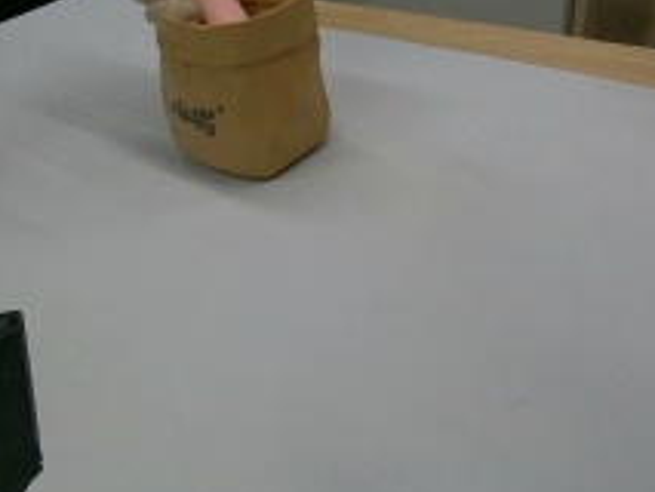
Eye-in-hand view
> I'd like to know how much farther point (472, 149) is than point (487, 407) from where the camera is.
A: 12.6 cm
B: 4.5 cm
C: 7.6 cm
A
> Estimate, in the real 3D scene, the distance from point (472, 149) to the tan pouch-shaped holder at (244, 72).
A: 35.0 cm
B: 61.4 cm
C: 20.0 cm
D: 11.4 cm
D
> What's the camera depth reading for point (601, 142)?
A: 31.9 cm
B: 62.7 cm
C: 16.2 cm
A
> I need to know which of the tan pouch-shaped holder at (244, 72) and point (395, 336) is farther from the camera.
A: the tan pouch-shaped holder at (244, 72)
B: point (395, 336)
A
